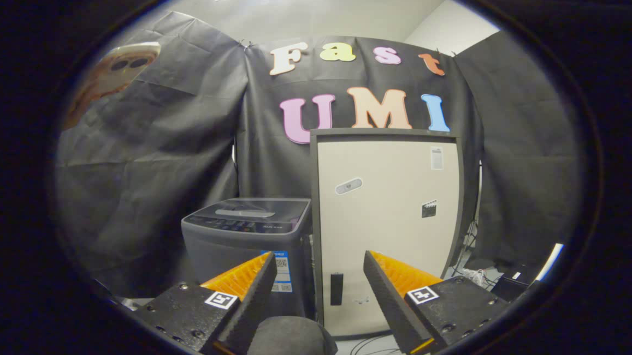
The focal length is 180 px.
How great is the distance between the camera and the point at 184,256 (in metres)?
0.53

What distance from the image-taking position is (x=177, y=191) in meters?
0.55

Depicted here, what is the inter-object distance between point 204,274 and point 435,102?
139.8 cm

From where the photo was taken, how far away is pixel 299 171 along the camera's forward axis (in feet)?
3.00

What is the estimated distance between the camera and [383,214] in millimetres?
339

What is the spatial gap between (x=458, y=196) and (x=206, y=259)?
0.67 metres

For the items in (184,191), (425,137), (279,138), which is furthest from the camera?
(279,138)

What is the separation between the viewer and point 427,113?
809 mm

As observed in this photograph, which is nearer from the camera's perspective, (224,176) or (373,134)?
(373,134)

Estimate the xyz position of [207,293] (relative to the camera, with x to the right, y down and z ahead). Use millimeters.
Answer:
(-58, 69, 60)

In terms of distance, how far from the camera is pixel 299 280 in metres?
0.36

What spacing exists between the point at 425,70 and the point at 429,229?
116.0 centimetres

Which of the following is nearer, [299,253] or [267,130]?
[299,253]

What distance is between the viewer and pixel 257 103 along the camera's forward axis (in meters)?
0.90

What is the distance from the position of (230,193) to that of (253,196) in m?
0.12

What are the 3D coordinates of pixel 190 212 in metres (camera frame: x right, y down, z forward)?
(-0.533, 0.163, 0.608)

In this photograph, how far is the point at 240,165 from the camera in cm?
85.7

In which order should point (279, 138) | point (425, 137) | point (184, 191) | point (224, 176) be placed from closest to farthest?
1. point (425, 137)
2. point (184, 191)
3. point (224, 176)
4. point (279, 138)

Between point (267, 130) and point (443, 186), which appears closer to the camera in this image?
point (443, 186)

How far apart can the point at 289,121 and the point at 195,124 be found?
1.611 feet

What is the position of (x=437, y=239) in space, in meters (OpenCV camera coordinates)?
(0.293, 0.169, 0.334)

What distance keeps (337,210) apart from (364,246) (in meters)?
0.11

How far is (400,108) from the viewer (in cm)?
80.6
